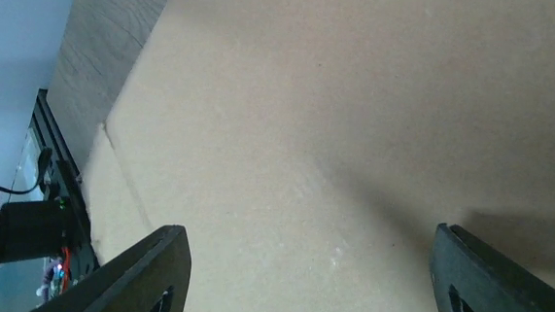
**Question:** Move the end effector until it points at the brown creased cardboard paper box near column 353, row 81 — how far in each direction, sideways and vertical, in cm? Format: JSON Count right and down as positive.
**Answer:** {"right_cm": 2.2, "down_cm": -0.1}

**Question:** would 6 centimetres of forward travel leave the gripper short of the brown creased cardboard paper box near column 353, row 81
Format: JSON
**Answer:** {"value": true}

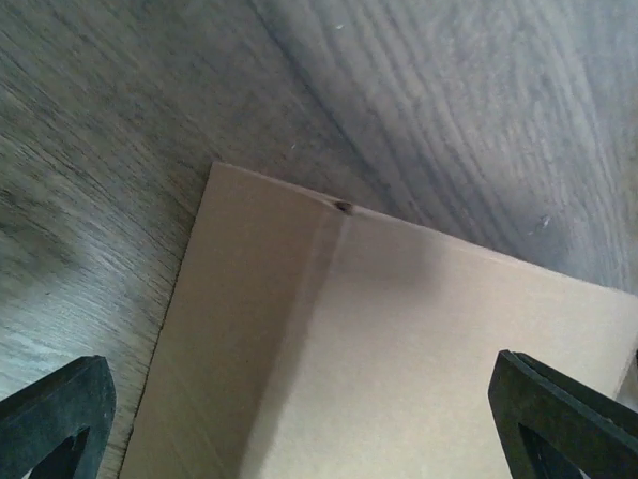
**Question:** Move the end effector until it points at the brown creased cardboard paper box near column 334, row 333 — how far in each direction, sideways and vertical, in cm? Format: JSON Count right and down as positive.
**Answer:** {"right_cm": 0.7, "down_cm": -1.0}

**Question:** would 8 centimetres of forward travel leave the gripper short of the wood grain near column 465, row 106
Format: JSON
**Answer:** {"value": true}

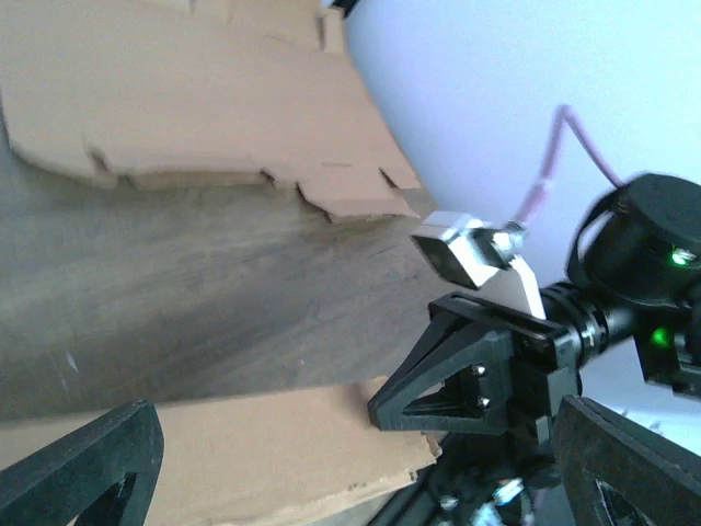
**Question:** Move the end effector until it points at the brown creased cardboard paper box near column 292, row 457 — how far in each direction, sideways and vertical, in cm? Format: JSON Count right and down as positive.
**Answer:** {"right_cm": -3.1, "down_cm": 10.1}

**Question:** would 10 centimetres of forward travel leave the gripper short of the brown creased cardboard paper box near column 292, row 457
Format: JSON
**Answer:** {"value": false}

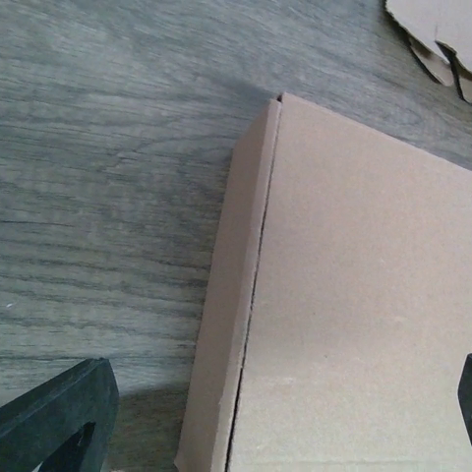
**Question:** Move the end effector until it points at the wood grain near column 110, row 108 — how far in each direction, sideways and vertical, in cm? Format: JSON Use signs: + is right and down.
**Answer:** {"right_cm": -10.0, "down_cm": -4.8}

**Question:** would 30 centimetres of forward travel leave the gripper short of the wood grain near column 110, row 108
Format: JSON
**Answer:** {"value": false}

